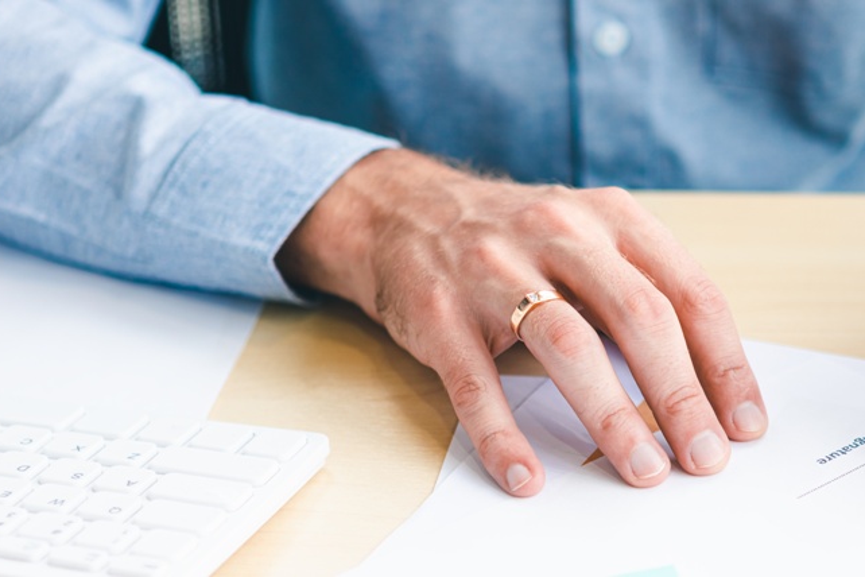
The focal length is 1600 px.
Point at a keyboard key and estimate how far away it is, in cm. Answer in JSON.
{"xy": [216, 465], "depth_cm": 55.9}
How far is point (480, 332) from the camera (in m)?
0.625
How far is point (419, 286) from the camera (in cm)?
64.4
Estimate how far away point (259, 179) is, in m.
0.705
